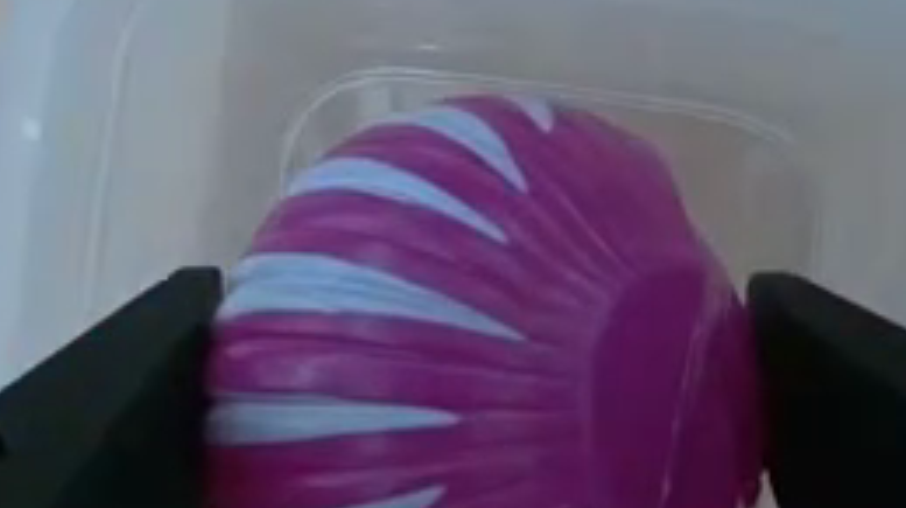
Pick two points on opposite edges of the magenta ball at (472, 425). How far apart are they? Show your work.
Physical size ≈ 4.7 cm
Endpoints: (208, 425), (760, 425)
Size in the image = 760 - 208 = 552 px
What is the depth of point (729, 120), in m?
0.161
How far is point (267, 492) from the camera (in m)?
0.084
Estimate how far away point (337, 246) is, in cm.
9.0
